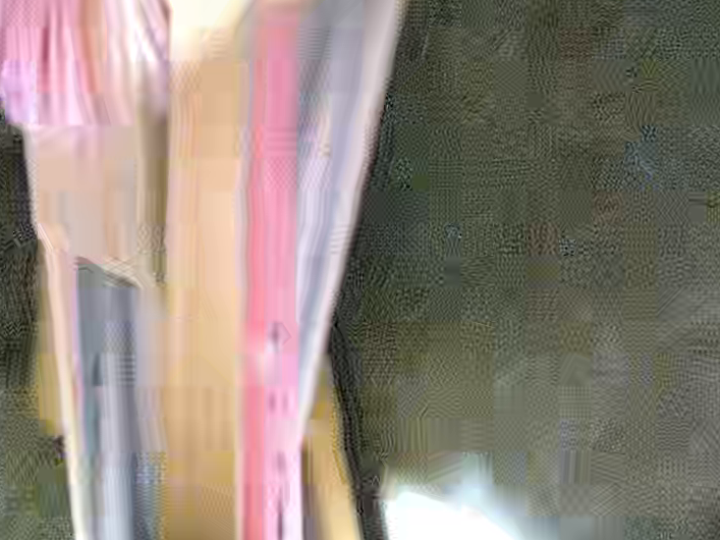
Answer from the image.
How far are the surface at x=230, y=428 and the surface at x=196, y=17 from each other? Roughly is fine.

roughly 5 cm

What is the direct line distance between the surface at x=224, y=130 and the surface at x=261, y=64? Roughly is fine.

roughly 1 cm

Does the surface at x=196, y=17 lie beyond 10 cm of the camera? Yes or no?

no

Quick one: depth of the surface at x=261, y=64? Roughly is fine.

roughly 8 cm

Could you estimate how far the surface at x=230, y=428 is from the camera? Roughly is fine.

roughly 8 cm

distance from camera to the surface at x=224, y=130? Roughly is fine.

roughly 8 cm

